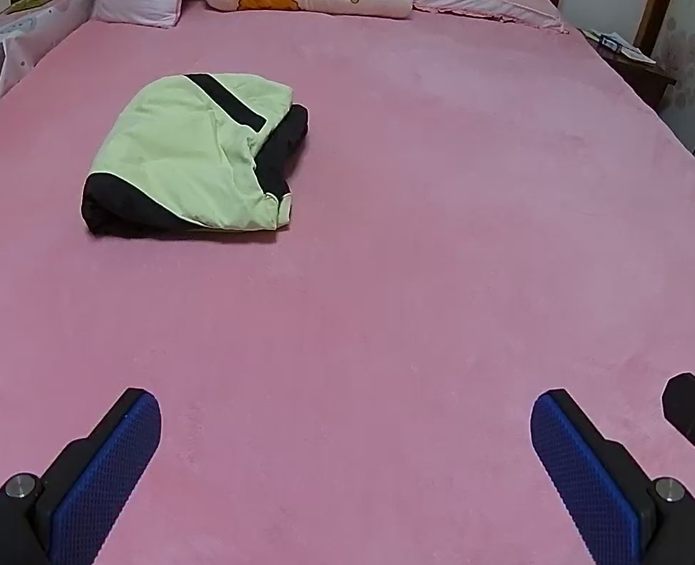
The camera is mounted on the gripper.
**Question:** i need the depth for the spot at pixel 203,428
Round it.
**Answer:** 35 cm

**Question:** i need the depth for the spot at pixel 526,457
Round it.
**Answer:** 36 cm

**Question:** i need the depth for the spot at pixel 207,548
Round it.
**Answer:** 29 cm

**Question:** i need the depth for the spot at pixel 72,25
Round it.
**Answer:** 101 cm

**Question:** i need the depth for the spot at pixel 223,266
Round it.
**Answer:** 48 cm

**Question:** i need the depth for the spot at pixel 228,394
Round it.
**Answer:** 38 cm

